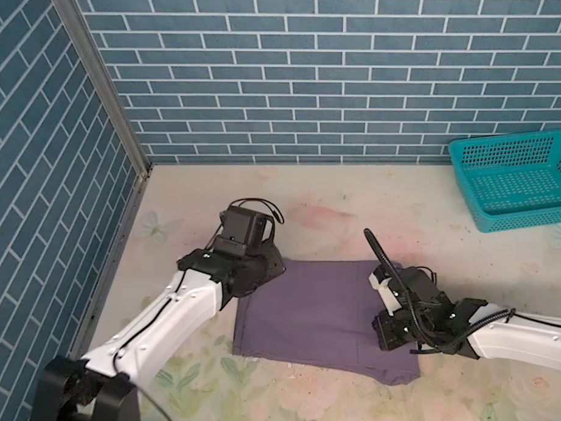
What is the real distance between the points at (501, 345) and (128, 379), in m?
0.448
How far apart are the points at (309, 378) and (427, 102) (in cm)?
69.4
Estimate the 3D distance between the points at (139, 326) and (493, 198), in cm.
92.5
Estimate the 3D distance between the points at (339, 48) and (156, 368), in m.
0.757
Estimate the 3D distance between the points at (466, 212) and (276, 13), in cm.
65.4
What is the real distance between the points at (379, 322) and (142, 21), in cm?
79.0
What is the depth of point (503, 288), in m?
1.001
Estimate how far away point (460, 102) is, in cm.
111.5
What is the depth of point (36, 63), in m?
0.836
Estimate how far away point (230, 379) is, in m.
0.869
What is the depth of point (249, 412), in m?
0.826
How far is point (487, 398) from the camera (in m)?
0.851
